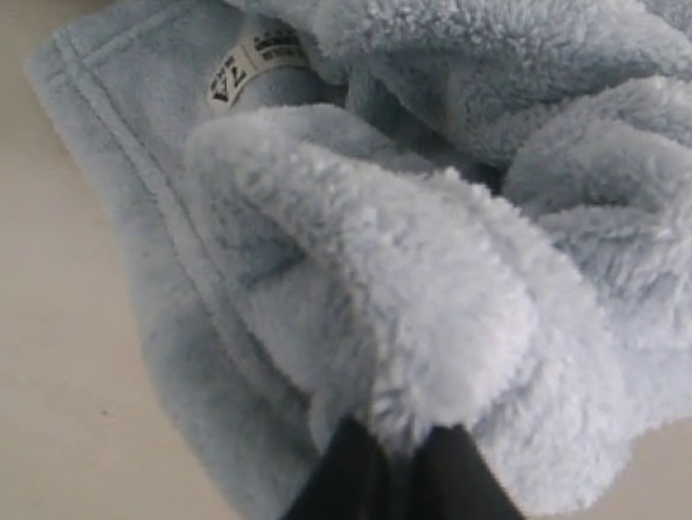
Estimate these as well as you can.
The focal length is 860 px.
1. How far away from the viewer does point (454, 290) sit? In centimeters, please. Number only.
12.1
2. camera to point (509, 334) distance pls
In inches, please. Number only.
4.8
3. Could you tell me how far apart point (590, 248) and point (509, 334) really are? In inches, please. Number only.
1.9
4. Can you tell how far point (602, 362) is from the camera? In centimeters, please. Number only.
13.2
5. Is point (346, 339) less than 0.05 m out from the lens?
no
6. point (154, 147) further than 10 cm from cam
yes
